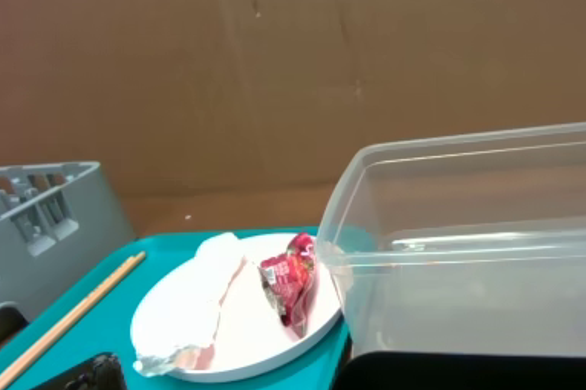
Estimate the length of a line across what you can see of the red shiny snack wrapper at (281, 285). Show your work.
True span: about 4.4 cm
Edges: (263, 287), (314, 283)
Span in pixels = sqrt((314 - 263)^2 + (287 - 283)^2) = 51 px
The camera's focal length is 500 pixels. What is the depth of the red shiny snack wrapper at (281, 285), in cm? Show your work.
Depth = focal length * true span / span in pixels = 500 * 4.4 / 51 = 43.1 cm
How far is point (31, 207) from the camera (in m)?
0.488
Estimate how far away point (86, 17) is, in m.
0.639
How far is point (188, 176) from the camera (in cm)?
71.8
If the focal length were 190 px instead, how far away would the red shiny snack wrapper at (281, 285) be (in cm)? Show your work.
Depth = focal length * true span / span in pixels = 190 * 4.4 / 51 = 16.4 cm
